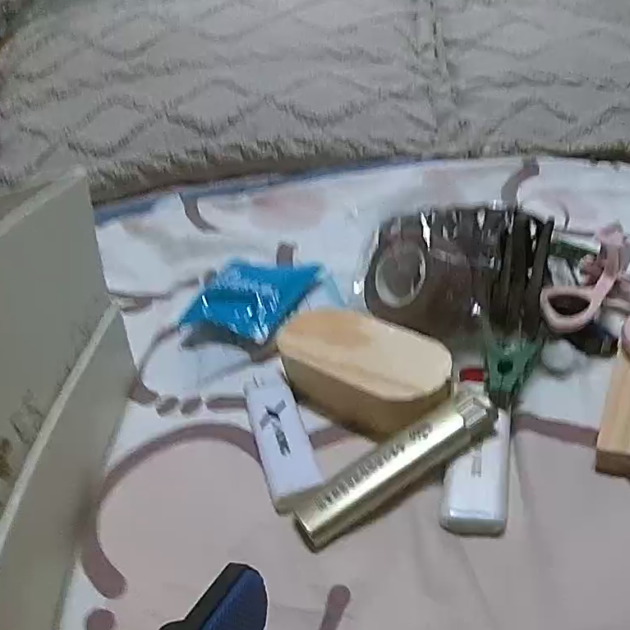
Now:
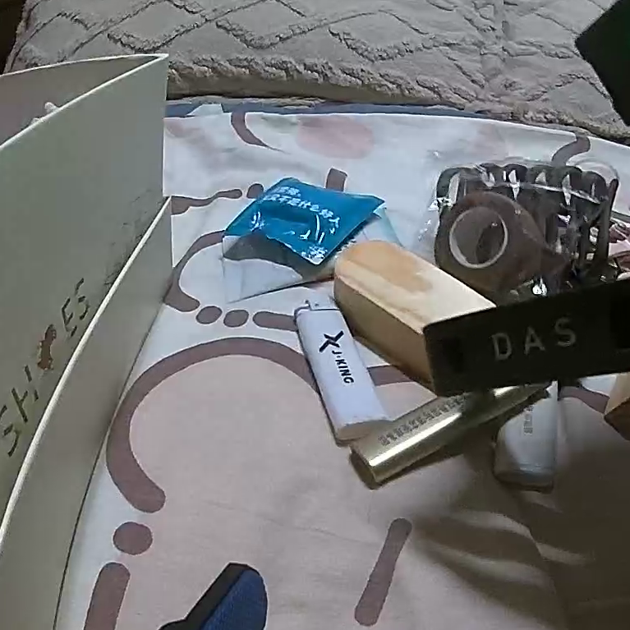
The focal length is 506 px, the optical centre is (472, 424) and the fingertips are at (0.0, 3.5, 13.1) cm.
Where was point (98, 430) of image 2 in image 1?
[72, 528]
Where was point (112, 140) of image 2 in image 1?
[47, 259]
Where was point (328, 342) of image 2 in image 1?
[269, 415]
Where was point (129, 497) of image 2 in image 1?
[97, 586]
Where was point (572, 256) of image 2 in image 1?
[503, 280]
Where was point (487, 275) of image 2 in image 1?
[416, 311]
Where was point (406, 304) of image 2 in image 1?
[344, 361]
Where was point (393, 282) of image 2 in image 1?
[333, 342]
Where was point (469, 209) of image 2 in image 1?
[387, 251]
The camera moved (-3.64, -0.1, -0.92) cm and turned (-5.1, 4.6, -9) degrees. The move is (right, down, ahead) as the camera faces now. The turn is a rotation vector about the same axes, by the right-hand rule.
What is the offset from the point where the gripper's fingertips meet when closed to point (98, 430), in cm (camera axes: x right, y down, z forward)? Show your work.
In image 1: (72, 528)
Lens distortion: too large to triangulate
Depth by eye ≈ 14.1 cm
Right of the camera ≈ -13.0 cm
Down from the camera ≈ 0.2 cm
From the fingertips = (right, down, depth) − fingertips = (-13.0, 0.2, 14.1) − (0.0, 3.5, 13.1) = (-13.0, -3.3, 1.0) cm
Between the fingers? no
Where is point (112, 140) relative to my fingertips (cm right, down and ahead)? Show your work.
In image 1: (47, 259)
Lens distortion: too large to triangulate
Depth by eye ≈ 11.6 cm
Right of the camera ≈ -11.9 cm
Down from the camera ≈ -9.4 cm
From the fingertips = (right, down, depth) − fingertips = (-11.9, -9.4, 11.6) − (0.0, 3.5, 13.1) = (-11.9, -12.9, -1.5) cm
Between the fingers? no
